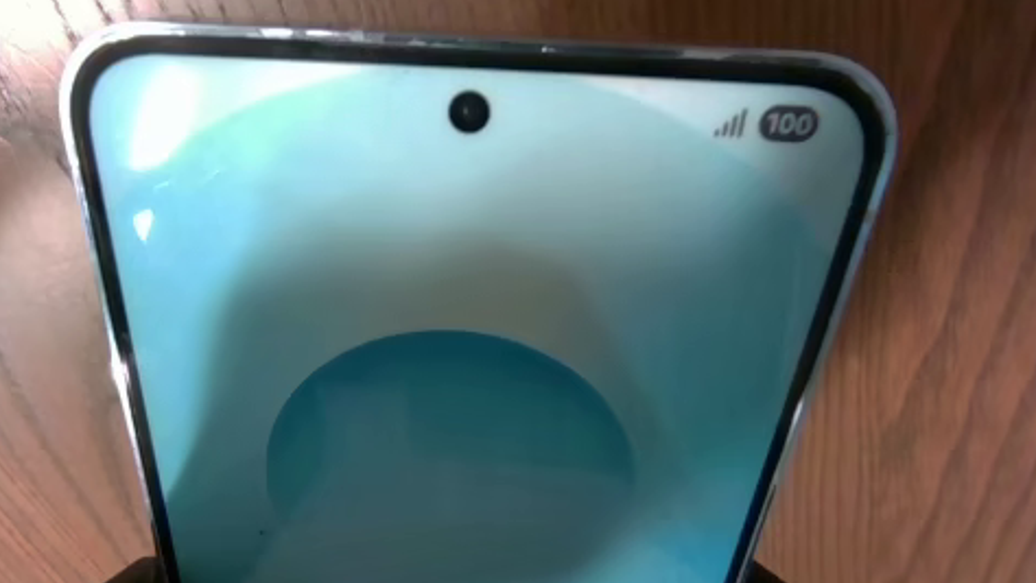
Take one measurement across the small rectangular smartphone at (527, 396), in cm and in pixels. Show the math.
Actual span ≈ 7.2 cm
Edge pixels: (117, 382), (801, 407)
Span in the image = √((801 - 117)² + (407 - 382)²) = 684 px
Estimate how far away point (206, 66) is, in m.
0.060
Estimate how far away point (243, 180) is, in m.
0.065
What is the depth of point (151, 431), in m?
0.079
